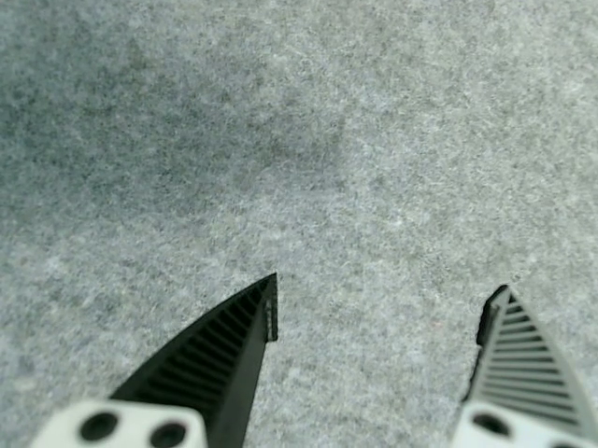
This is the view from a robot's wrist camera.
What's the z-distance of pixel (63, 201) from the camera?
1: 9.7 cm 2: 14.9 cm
2
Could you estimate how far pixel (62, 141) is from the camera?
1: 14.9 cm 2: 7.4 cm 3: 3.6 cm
1
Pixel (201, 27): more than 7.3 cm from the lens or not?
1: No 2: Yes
2
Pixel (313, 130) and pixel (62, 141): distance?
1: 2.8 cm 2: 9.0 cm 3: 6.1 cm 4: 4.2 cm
2
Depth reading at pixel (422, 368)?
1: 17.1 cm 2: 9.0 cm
1
